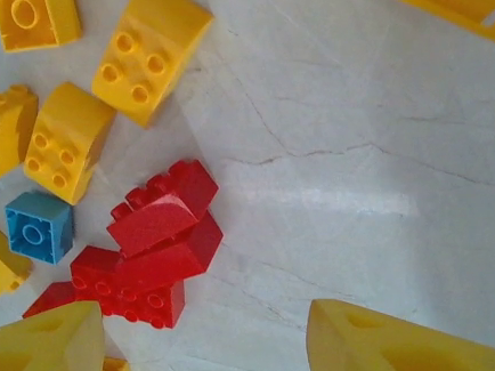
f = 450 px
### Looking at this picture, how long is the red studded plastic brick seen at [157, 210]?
Approximately 2.2in.

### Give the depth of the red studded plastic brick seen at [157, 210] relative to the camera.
I'd say 8.1in.

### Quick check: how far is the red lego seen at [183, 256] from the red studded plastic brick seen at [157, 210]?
Close to 1.0in.

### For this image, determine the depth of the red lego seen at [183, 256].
8.3in or so.

